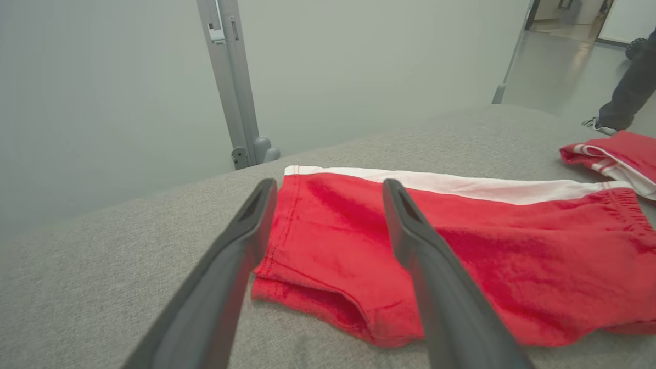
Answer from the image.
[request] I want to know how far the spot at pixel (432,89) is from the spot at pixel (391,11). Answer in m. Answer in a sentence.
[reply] The distance separating the spot at pixel (432,89) and the spot at pixel (391,11) is roughly 0.307 meters.
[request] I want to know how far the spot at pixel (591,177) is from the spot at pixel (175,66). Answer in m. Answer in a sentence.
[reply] The distance separating the spot at pixel (591,177) and the spot at pixel (175,66) is roughly 0.662 meters.
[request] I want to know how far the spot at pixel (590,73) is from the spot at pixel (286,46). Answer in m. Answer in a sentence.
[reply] The distance separating the spot at pixel (590,73) and the spot at pixel (286,46) is roughly 2.881 meters.
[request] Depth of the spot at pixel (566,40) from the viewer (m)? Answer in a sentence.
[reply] From the viewpoint of this photo, the spot at pixel (566,40) is 3.249 meters away.
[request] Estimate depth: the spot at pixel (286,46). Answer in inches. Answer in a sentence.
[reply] Along the camera's viewing axis, the spot at pixel (286,46) is 22.5 inches out.
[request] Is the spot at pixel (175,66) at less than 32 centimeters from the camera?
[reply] Nope
